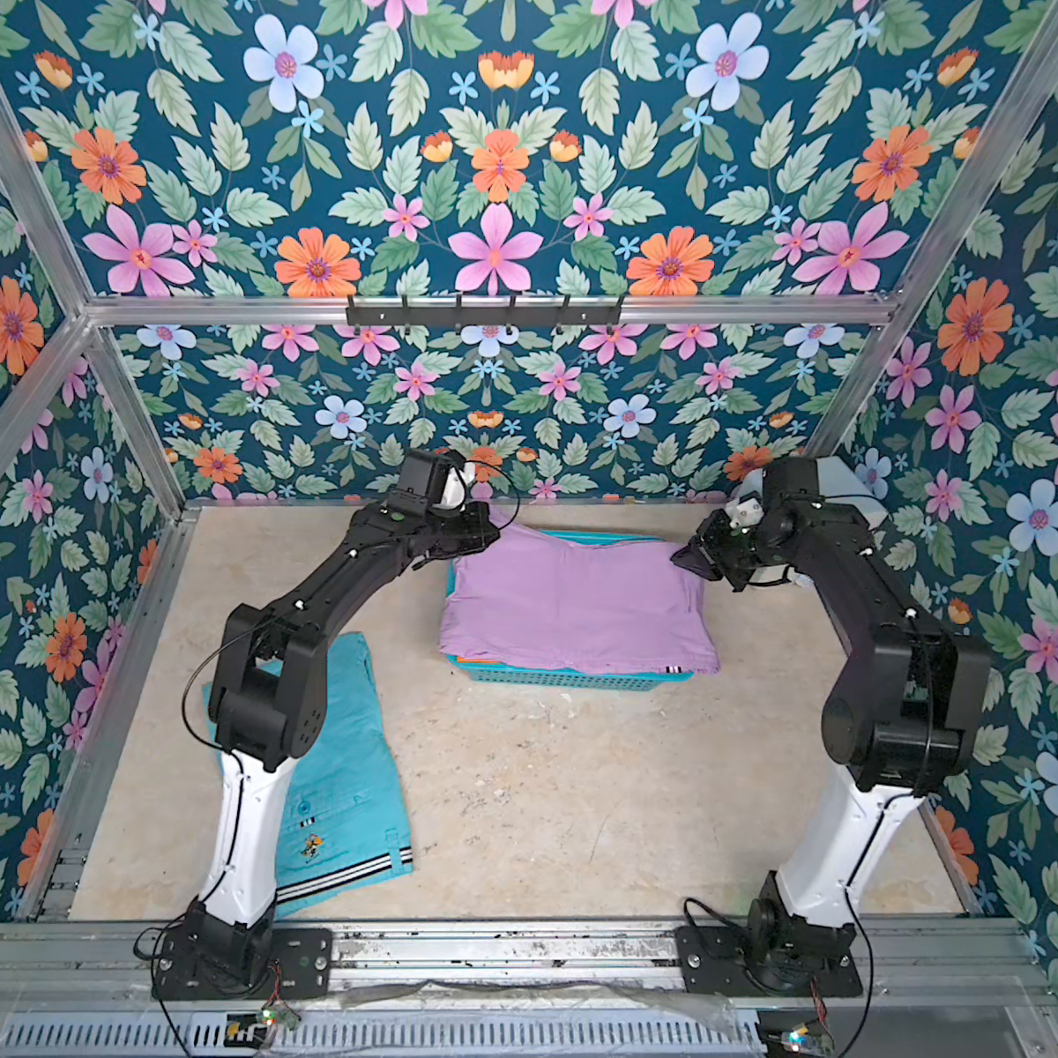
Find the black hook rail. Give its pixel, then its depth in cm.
(405, 316), 94.3 cm
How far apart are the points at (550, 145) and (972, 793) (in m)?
0.998
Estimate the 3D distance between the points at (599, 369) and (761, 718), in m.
0.595
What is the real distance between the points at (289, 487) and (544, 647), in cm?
62.1
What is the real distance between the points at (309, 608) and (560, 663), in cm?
40.6
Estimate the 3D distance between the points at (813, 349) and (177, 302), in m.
0.981
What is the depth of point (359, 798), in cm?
85.3
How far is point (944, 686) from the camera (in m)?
0.552
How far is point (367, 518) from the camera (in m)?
0.737
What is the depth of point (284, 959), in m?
0.752
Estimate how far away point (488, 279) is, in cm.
93.6
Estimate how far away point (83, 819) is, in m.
0.878
